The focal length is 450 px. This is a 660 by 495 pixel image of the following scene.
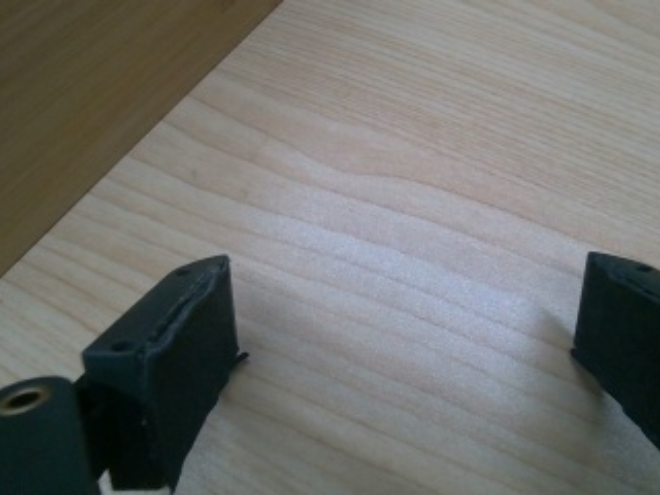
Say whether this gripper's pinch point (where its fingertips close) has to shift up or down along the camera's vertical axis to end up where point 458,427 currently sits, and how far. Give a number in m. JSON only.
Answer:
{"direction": "down", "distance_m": 0.029}

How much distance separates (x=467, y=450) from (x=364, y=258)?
0.159 feet

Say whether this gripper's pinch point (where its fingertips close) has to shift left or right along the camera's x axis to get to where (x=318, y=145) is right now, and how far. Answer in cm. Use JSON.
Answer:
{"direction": "left", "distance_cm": 2.1}

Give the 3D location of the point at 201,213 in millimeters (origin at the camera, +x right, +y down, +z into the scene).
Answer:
(-34, -9, 121)

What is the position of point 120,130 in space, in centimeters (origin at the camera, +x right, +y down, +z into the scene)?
(-5.7, -3.2, 12.8)

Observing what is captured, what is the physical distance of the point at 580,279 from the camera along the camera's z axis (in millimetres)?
104

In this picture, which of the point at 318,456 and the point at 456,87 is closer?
the point at 318,456

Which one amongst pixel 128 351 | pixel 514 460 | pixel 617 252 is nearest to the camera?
pixel 128 351

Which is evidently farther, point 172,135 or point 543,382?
point 172,135

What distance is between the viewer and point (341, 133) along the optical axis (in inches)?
5.20

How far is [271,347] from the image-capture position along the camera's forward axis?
10.2cm

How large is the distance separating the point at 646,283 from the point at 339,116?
0.309 feet

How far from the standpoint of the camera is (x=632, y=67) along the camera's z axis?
139mm

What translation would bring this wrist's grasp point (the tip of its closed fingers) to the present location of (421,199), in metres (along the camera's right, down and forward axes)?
(0.007, -0.022, 0.008)

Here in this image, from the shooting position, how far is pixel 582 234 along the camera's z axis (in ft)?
0.362

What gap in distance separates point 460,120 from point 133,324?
0.347 feet

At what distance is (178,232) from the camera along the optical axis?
0.390 feet

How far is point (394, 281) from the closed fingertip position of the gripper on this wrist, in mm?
4

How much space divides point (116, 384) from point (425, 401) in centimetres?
6.0

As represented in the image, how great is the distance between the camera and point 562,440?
0.288 feet

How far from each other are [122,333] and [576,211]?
0.108 m

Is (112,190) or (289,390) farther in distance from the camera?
(112,190)

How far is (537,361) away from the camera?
0.314ft

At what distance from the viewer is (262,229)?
0.117 m

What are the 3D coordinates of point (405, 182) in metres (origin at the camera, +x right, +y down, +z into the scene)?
(0.021, -0.018, 0.122)

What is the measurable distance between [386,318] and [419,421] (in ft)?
0.077

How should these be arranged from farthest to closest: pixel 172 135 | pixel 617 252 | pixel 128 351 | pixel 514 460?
pixel 172 135, pixel 617 252, pixel 514 460, pixel 128 351
